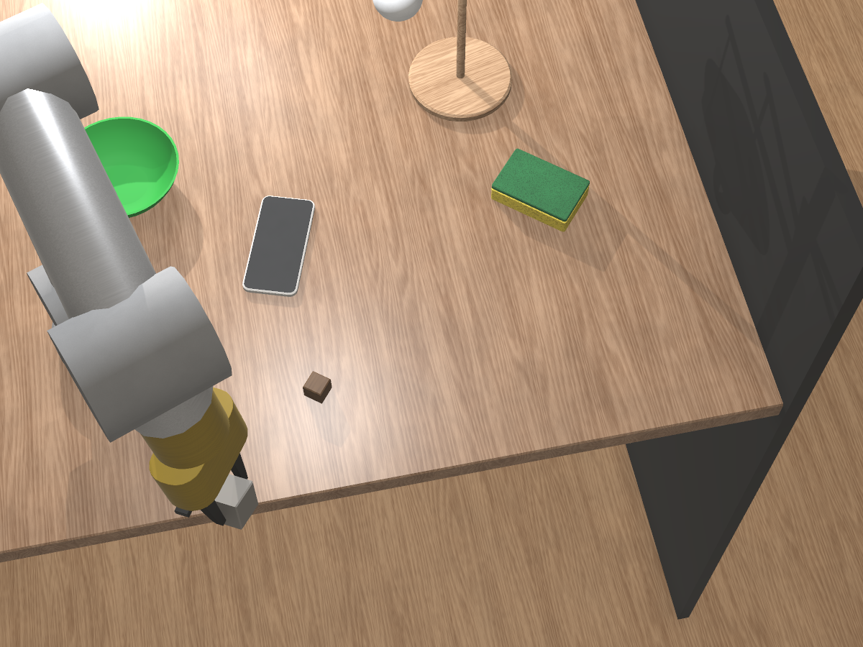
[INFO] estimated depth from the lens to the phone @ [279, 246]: 1.72 m
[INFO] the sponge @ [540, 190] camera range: 1.73 m
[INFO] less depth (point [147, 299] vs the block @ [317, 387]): Point [147, 299]
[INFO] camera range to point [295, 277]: 1.70 m
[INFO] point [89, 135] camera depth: 1.77 m
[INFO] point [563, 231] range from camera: 1.74 m
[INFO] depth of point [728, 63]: 1.60 m
